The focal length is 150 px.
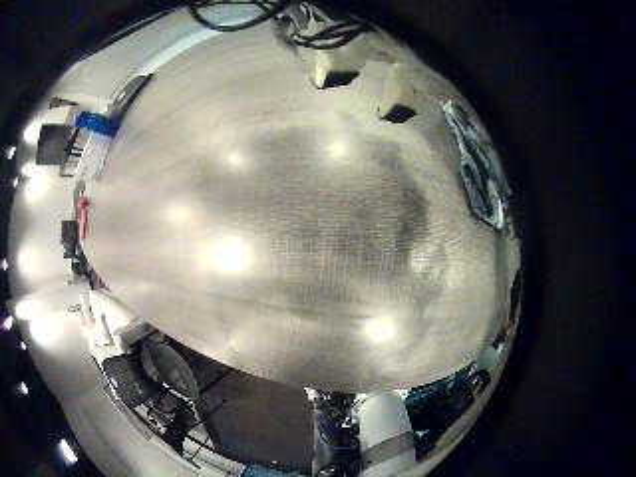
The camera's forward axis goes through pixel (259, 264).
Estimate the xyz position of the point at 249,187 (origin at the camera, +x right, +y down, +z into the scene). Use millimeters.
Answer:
(-9, -76, 136)

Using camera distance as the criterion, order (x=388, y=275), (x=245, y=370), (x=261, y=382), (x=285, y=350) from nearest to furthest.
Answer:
(x=388, y=275) < (x=285, y=350) < (x=245, y=370) < (x=261, y=382)

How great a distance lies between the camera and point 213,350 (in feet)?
0.57

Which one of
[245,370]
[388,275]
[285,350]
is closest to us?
[388,275]

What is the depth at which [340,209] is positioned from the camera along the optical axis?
112 millimetres

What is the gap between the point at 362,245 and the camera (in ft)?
0.36

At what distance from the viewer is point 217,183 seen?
0.15 m

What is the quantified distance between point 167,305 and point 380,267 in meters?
0.26

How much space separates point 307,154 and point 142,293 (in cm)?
31.5

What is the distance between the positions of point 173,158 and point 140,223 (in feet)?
0.40

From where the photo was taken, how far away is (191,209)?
16.3 cm

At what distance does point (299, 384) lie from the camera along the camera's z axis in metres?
0.14

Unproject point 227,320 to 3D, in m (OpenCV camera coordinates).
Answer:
(-0.036, 0.064, 0.161)

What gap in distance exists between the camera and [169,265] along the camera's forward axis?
0.605 ft

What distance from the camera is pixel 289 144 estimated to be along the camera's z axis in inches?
4.64

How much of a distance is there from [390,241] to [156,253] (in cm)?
28.1

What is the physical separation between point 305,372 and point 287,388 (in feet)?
4.45

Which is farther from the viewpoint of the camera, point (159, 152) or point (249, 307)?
point (159, 152)

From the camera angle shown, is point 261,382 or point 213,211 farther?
point 261,382

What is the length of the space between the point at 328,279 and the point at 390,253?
0.06m

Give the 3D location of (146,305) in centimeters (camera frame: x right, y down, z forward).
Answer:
(-20.1, 7.3, 22.0)

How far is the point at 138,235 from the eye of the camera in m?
0.21

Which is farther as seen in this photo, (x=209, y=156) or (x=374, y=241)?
(x=209, y=156)
